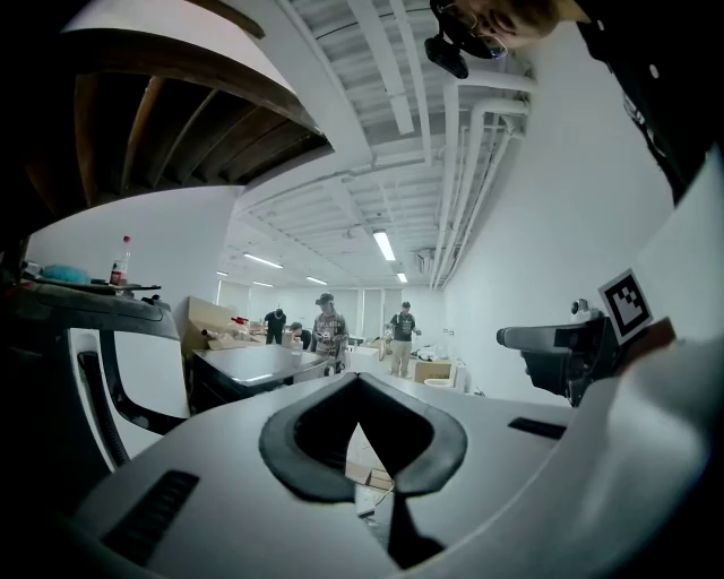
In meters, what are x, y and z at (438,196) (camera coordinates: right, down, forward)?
(1.006, -1.169, 1.865)

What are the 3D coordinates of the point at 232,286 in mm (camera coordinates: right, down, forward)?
(-3946, -90, 4689)

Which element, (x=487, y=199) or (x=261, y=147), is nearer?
(x=261, y=147)

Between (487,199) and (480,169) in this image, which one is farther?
(487,199)

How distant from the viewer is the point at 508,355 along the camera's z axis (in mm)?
1111

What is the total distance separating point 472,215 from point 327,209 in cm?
189.3

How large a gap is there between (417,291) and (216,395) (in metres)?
4.829

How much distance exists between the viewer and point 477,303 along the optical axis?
2.006m

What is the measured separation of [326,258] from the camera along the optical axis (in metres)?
4.197

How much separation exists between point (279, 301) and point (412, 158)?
467.6cm

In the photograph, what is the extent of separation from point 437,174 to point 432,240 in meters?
1.583

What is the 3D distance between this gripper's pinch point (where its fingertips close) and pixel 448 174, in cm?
157.5

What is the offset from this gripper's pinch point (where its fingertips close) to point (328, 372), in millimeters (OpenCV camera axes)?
(-159, 378, 718)

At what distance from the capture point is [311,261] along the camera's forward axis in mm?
4282

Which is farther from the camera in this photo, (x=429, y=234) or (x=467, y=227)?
(x=429, y=234)

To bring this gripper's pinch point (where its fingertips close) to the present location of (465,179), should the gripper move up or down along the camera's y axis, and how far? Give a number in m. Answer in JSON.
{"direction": "up", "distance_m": 0.968}

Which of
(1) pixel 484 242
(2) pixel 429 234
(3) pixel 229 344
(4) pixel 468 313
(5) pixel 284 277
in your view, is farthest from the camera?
(5) pixel 284 277

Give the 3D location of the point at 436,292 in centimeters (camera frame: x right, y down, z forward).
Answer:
(217.3, 7.8, 449.4)

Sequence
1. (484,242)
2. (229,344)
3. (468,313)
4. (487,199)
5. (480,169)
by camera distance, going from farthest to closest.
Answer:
1. (468,313)
2. (484,242)
3. (487,199)
4. (480,169)
5. (229,344)

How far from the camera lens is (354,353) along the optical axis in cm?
355.0

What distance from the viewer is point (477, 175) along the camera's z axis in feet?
4.570

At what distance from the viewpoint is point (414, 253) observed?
3.662 meters

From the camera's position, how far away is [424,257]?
134.19 inches

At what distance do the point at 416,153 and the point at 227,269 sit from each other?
5353 mm

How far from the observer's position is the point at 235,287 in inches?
186.17

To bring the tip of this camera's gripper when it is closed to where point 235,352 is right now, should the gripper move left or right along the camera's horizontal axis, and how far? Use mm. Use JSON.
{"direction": "left", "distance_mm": 673}

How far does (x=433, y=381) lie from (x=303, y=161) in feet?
10.634
